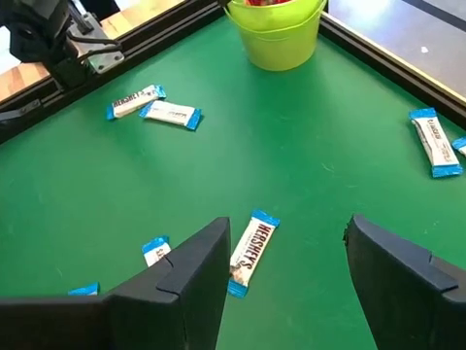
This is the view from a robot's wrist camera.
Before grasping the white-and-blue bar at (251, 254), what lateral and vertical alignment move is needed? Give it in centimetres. 2.3 left; 14.5 down
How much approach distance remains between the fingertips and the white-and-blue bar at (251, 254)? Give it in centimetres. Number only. 19.4
